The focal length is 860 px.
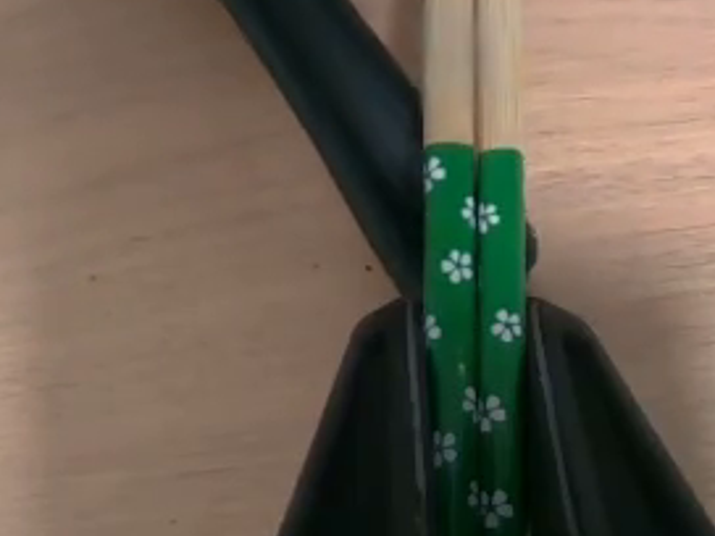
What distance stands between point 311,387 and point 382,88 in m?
0.049

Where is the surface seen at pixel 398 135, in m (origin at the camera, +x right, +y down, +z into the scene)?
(0.006, -0.019, 0.127)

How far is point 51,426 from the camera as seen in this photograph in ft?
0.472

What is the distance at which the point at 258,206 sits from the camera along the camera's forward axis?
148 millimetres

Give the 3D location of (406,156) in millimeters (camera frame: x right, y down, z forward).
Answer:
(7, -16, 127)

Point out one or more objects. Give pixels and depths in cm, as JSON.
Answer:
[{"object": "black spoon", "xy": [266, 35], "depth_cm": 13.0}]

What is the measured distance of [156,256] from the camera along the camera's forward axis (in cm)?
14.8

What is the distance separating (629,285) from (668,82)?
0.037 meters

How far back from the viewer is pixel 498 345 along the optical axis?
112 mm

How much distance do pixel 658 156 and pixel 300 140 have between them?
0.061 meters

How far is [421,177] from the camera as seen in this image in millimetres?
125

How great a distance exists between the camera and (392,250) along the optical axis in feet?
0.418

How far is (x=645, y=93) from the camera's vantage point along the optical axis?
0.149 m

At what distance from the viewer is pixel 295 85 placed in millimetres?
130
